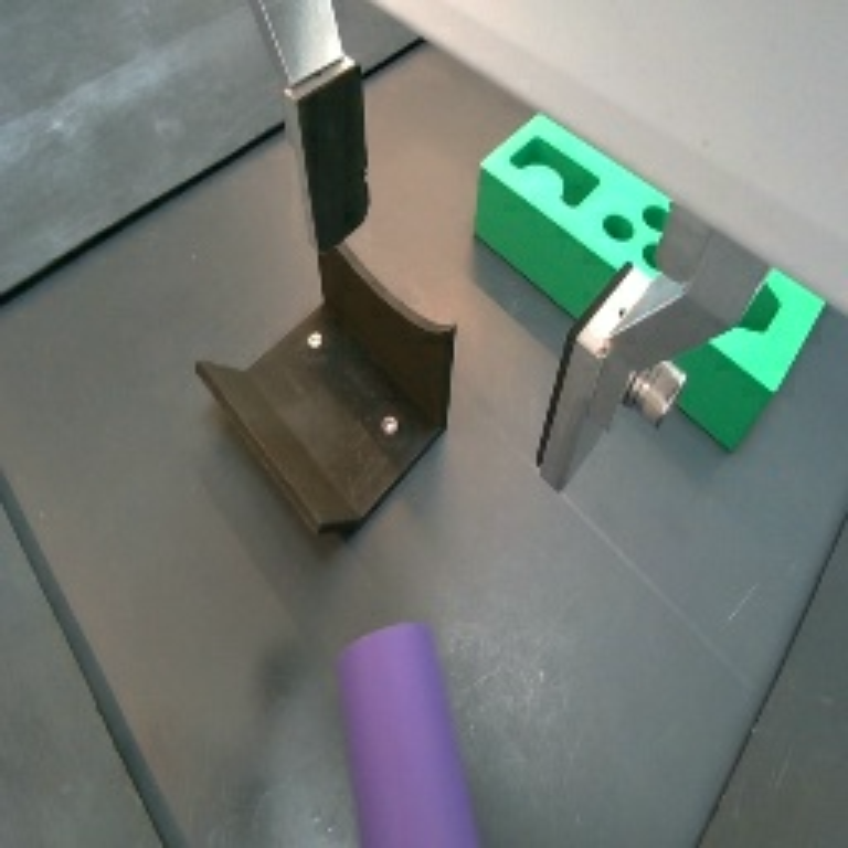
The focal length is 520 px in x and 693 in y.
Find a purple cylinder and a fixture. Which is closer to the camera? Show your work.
Purple cylinder: pixel (405, 737), depth ≈ 22.2 cm
Fixture: pixel (336, 405), depth ≈ 34.1 cm
Comparison: 22.2 < 34.1
Answer: purple cylinder
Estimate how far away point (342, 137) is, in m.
0.170
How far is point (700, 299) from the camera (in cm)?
9.1
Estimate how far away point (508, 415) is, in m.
0.349
